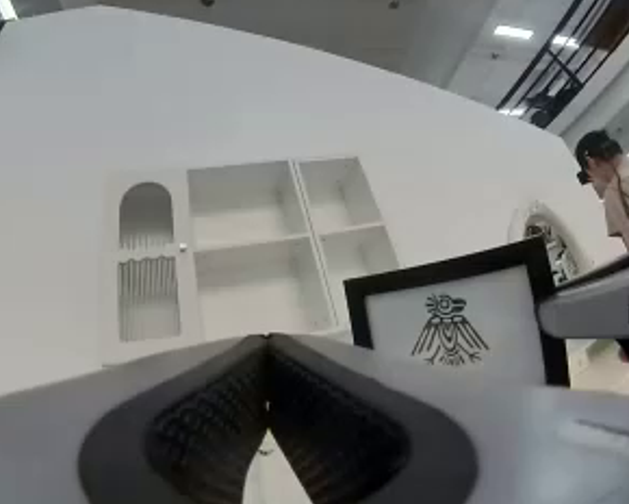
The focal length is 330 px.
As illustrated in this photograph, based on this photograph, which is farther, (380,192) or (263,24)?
(263,24)

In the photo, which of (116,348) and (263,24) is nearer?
(116,348)

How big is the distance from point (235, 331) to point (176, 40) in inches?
70.48

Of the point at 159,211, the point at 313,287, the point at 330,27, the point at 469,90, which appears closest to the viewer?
the point at 159,211

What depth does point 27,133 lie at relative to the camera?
1199 mm

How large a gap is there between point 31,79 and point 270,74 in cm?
146.8

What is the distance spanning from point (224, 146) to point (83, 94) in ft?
2.907

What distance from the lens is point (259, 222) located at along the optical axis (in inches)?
53.08

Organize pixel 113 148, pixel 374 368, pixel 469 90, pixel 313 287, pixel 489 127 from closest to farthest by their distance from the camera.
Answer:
pixel 374 368
pixel 313 287
pixel 113 148
pixel 489 127
pixel 469 90

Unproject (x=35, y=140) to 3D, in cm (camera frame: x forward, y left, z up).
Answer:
(120.2, 137.3, 49.3)

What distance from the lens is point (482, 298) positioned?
0.695 feet

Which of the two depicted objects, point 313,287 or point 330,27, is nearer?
point 313,287

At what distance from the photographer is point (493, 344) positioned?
0.698 feet

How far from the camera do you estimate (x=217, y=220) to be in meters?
1.300

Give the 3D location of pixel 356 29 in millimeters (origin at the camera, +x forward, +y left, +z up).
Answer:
(4469, -777, 3517)

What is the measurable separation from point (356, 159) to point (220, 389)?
1.296 m

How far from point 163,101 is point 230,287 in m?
1.056

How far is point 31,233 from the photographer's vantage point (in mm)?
1073

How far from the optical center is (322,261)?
1.094 metres

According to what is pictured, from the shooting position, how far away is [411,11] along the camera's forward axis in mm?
4307

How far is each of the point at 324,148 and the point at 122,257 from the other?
3.560 ft

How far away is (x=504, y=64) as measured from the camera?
5162 mm

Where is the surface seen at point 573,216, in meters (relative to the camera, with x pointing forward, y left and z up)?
(1.906, -1.711, 0.158)
